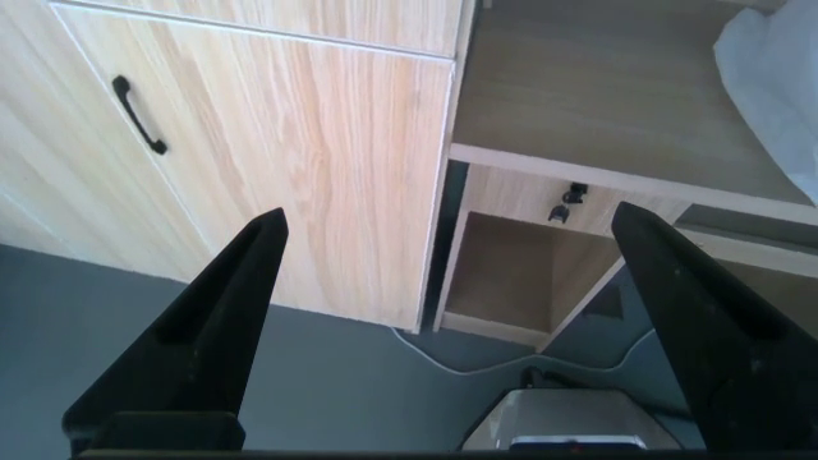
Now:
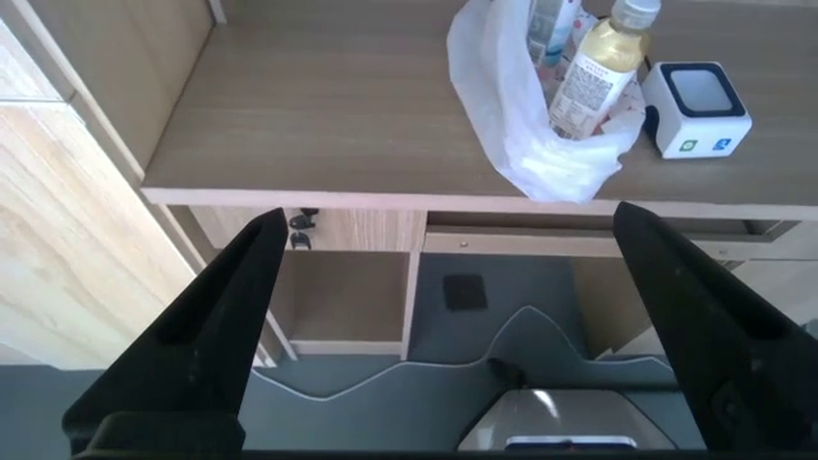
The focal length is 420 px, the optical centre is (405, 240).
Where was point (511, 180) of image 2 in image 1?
[803, 189]
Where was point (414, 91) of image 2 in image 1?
[676, 94]
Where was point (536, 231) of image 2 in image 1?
[779, 244]
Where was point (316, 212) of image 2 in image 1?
[584, 189]
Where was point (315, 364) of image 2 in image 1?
[453, 340]
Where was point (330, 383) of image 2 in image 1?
[467, 360]
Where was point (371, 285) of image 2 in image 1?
[521, 275]
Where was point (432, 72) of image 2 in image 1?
[689, 78]
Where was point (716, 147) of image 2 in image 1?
out of view
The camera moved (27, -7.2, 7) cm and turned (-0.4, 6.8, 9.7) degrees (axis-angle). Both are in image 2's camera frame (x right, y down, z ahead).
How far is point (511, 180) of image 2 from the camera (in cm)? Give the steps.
Same point in image 1: (803, 189)
Lens distortion: small
Without the rotation = (803, 189) rotated by (0.4, -6.8, -9.7) degrees = (706, 135)
Parallax in x = 706 - 511 = 195 px
Pixels from centre = 706 - 405 = 301 px
Depth = (focal length * move right - pixels from centre * move ahead) / parallax = (420 * 27 - 301 * 7) / 195 = (11340 - 2107) / 195 = 9233 / 195 = 47.3 cm
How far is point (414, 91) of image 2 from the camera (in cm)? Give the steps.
Same point in image 1: (676, 94)
Lens distortion: small
Without the rotation = (676, 94) rotated by (0.4, -6.8, -9.7) degrees = (585, 63)
Parallax in x = 585 - 414 = 171 px
Pixels from centre = 585 - 405 = 180 px
Depth = (focal length * move right - pixels from centre * move ahead) / parallax = (420 * 27 - 180 * 7) / 171 = (11340 - 1260) / 171 = 10080 / 171 = 58.9 cm
